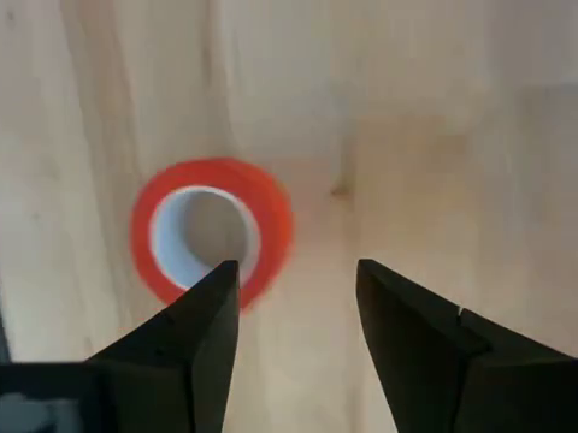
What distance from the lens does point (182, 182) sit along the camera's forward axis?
138mm

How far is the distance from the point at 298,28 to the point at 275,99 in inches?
1.08

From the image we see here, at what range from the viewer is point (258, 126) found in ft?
0.515

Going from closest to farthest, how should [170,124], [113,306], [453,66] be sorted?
1. [453,66]
2. [170,124]
3. [113,306]

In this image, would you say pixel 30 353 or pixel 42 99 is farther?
pixel 30 353

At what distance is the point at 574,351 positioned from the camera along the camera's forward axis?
151mm

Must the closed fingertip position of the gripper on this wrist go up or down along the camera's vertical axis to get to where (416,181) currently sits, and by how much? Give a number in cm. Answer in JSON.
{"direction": "up", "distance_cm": 3.1}

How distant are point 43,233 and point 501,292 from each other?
204 millimetres

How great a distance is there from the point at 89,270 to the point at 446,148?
0.545 ft

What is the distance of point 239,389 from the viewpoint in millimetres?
180

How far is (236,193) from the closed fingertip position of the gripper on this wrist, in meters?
0.044

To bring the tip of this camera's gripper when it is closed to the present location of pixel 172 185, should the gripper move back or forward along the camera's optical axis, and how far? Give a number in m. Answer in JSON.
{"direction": "forward", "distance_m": 0.029}

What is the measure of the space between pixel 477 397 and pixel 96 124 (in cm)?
17.3

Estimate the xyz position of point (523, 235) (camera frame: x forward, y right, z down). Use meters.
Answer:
(0.146, 0.085, 0.007)

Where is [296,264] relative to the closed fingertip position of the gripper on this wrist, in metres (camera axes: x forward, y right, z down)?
(0.055, -0.002, 0.002)

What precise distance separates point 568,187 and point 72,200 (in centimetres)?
20.3

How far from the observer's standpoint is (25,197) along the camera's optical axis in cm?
18.3

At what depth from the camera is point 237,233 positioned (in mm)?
162

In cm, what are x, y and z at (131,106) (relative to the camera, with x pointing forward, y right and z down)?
(16.6, -6.8, -4.8)

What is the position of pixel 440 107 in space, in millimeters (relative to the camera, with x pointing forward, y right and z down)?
(144, 55, -40)

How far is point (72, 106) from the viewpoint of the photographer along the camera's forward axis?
171mm

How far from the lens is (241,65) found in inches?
6.06

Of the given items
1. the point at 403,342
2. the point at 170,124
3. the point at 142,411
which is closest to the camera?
the point at 142,411

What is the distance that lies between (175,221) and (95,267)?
5.7 centimetres

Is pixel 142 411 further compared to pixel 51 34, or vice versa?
pixel 51 34

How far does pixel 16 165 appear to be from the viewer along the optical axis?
0.595 ft

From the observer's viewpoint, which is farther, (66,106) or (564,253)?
(66,106)
